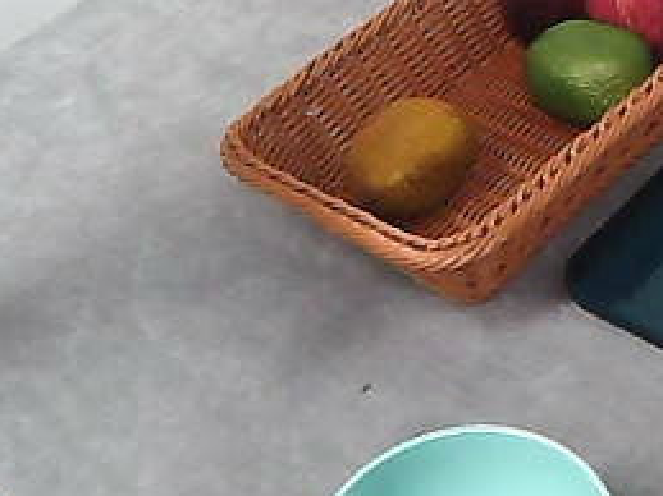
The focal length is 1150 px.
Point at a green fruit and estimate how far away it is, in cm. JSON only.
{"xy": [590, 67], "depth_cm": 59.8}
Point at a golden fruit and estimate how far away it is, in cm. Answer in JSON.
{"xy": [413, 154], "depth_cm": 59.3}
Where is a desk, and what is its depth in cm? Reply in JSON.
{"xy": [106, 315], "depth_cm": 63.1}
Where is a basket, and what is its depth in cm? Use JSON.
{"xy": [316, 159], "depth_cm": 64.8}
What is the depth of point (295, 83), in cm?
63.5
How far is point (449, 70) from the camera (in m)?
0.689
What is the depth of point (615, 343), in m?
0.544
